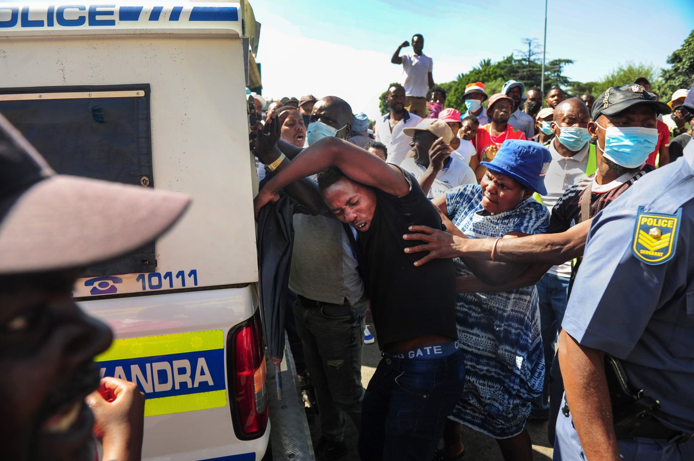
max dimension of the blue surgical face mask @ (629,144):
19 cm.
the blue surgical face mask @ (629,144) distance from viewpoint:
192 cm.
